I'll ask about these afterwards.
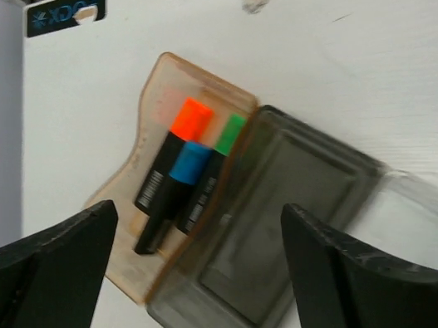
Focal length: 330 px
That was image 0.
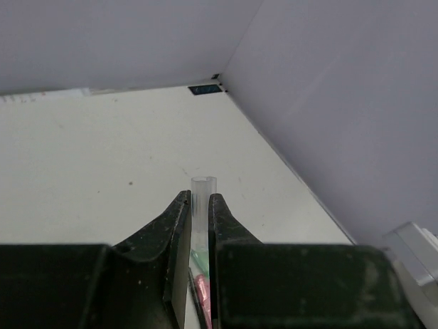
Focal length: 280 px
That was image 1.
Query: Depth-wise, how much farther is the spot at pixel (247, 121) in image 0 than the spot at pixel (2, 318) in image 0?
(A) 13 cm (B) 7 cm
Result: (A)
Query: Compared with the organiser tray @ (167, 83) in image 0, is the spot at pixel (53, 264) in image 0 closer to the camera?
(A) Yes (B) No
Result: (A)
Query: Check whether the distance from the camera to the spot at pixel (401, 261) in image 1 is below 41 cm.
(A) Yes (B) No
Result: (A)
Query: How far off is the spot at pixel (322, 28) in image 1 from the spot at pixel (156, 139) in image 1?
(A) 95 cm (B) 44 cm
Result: (B)
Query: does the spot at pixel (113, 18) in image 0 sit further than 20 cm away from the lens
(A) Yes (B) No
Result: (A)
